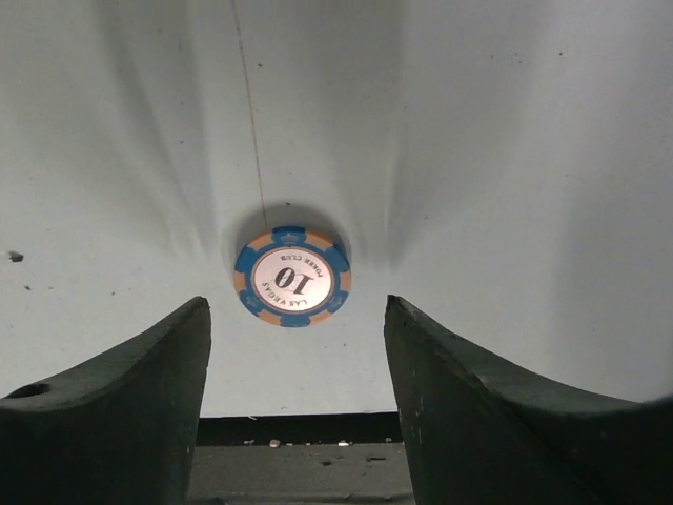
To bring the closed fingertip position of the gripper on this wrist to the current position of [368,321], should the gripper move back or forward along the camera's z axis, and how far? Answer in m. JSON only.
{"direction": "forward", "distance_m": 0.023}

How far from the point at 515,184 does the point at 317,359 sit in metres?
0.098

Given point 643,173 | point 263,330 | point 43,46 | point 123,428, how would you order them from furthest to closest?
point 263,330, point 643,173, point 43,46, point 123,428

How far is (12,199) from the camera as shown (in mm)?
143

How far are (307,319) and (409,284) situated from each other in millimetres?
38

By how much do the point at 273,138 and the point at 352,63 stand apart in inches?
1.20

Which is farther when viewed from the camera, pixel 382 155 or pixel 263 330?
pixel 263 330

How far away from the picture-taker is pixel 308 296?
0.159 m

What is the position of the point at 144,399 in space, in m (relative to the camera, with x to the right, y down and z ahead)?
(-0.036, 0.027, 0.081)

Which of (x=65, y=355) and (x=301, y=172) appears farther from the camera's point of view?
(x=65, y=355)

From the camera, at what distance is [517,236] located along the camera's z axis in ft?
0.495

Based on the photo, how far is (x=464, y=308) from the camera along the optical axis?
16.8 cm

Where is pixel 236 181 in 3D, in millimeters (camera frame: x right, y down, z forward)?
(-32, -22, 140)

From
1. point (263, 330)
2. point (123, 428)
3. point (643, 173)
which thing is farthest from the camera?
point (263, 330)

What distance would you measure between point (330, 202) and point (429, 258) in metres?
0.039

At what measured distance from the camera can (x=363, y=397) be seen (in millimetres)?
195

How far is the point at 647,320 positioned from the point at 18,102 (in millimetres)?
221

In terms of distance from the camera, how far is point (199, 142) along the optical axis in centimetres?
13.3

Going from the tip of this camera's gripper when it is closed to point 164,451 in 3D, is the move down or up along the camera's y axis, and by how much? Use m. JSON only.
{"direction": "down", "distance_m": 0.025}

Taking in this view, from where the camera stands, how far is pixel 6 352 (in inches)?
7.19

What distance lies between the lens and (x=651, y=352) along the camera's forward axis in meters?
0.179

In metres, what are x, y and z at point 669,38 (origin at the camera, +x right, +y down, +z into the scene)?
(0.083, -0.054, 0.120)

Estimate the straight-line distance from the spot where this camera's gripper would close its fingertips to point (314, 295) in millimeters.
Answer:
12

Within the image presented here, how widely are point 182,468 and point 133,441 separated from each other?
3.8 centimetres

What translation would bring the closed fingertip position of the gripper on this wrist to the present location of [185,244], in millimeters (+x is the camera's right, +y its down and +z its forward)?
(-39, -20, 4)

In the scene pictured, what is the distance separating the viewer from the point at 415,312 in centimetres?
12.8

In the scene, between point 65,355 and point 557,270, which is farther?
point 65,355
